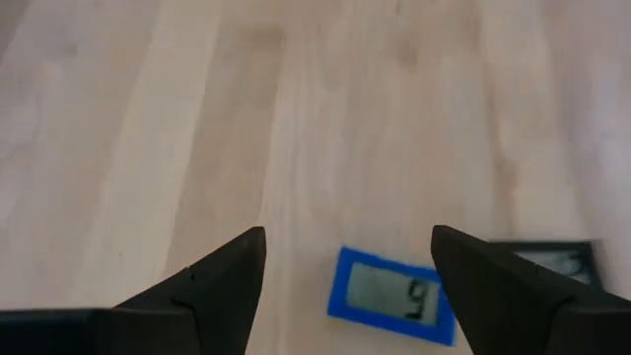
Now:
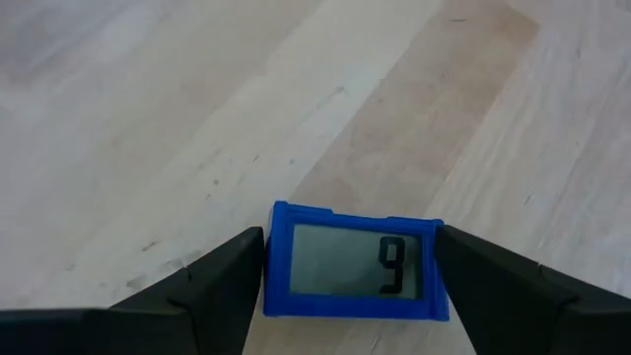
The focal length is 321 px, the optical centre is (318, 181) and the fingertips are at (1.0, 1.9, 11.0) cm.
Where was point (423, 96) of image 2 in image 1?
[229, 117]
